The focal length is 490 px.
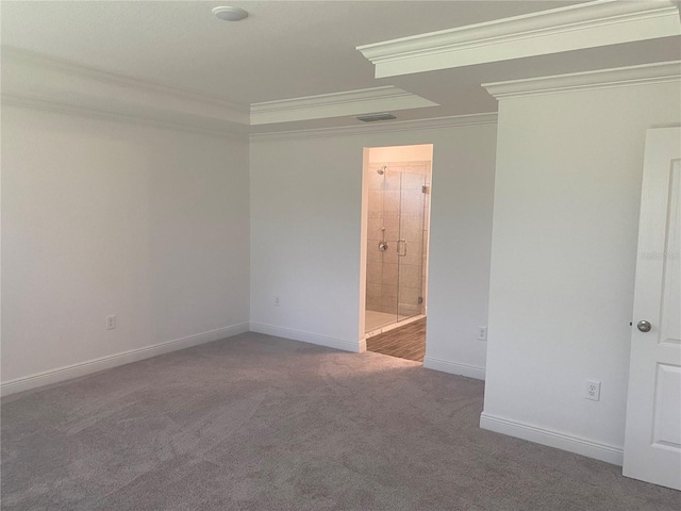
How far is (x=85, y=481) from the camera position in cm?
273

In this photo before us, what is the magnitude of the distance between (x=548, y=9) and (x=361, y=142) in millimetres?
2759

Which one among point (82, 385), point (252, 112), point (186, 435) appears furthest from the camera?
point (252, 112)

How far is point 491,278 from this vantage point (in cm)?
339

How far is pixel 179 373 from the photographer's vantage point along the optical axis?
4.48 m

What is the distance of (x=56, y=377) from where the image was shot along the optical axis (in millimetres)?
4176

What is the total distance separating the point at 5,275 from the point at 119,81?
1.74 meters

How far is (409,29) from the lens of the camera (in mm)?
2744

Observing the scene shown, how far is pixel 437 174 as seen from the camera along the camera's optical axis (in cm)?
457

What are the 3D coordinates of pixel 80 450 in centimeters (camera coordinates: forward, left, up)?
(306, 161, -121)

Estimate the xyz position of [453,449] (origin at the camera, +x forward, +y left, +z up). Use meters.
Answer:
(3.16, -0.72, -1.24)

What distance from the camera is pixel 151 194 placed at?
4.79 m

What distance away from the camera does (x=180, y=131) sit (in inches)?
197

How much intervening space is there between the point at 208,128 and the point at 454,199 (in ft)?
8.55

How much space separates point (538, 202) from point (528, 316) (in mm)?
748

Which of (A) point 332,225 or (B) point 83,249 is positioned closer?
(B) point 83,249

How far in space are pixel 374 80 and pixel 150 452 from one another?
3.02m

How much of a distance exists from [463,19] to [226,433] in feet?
9.55

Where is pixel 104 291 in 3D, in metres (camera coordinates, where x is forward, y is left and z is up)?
(4.49, 2.14, -0.32)

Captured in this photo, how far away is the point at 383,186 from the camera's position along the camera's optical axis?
6.95 metres

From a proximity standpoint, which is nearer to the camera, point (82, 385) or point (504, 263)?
point (504, 263)

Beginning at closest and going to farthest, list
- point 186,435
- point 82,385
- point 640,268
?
point 640,268, point 186,435, point 82,385

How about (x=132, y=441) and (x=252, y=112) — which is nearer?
(x=132, y=441)
